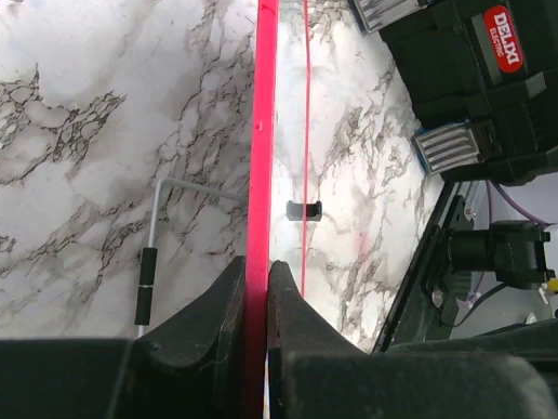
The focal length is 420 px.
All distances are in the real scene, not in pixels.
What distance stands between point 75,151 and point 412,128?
0.473 m

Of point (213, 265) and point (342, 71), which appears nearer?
point (213, 265)

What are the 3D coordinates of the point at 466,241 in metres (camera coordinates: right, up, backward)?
(0.275, -0.048, -0.621)

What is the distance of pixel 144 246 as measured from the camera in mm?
303

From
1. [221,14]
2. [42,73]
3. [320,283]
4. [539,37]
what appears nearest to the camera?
[42,73]

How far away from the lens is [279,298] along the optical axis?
0.107 metres

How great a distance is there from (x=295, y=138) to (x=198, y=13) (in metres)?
0.145

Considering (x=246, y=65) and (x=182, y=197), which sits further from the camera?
(x=246, y=65)

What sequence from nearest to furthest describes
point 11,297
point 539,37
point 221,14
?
point 11,297
point 221,14
point 539,37

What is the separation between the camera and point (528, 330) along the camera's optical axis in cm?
16.4

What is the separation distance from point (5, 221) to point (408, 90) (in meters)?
0.531

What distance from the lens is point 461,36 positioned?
1.622 feet

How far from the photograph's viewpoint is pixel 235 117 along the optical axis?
0.374 metres

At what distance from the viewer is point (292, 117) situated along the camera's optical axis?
42.9 centimetres

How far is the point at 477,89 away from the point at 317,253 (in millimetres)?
295

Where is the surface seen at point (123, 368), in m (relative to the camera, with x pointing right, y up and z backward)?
(-0.014, -0.014, -0.038)

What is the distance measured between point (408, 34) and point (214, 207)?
1.204 feet

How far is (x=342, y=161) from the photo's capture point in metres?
0.482

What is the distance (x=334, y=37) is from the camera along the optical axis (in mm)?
494

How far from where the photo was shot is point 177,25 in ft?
1.117

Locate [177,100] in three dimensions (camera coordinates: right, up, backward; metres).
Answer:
(-0.080, 0.086, -0.335)

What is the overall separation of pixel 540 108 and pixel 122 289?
0.516 meters

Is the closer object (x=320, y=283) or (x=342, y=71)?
(x=320, y=283)
